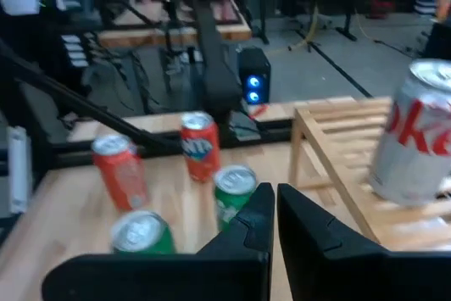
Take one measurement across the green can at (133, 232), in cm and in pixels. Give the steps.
Physical size ≈ 6.2 cm
Edge pixels: (111, 232), (170, 232)
Size in the image = 170 - 111 = 59 px
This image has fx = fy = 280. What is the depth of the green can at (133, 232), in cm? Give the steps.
Depth = focal length × physical size / size in the image = 280 × 6.2 / 59 = 29.4 cm
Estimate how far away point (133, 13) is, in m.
1.63
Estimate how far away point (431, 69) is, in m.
0.22
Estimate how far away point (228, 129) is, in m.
0.61
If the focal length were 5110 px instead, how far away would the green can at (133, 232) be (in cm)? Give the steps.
Depth = focal length × physical size / size in the image = 5110 × 6.2 / 59 = 537.0 cm
